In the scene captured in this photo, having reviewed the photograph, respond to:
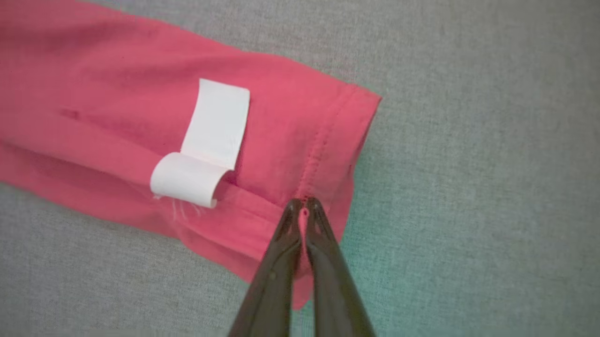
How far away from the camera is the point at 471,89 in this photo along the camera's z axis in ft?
0.448

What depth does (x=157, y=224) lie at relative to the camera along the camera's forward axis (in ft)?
0.417

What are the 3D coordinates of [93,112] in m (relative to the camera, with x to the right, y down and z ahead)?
(-0.116, -0.043, 0.126)

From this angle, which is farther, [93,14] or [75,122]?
[93,14]

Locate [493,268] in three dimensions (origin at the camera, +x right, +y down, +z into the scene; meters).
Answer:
(0.108, 0.046, 0.125)

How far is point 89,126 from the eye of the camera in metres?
0.117

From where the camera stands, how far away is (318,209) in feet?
0.299

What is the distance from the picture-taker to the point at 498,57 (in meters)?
0.140

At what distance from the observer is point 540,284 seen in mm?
124

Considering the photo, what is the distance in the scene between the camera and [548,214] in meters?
0.128

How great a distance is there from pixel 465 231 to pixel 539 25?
0.502 feet

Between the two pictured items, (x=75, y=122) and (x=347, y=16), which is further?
(x=347, y=16)

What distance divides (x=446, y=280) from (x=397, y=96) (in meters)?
0.109

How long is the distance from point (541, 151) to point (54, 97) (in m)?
0.296

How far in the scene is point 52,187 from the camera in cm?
13.0

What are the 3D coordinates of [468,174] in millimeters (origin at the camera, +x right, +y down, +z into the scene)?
(96, -8, 130)

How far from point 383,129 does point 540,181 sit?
98 mm

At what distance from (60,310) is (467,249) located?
25.0cm

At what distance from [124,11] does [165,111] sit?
99mm

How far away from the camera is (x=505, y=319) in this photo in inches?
4.84
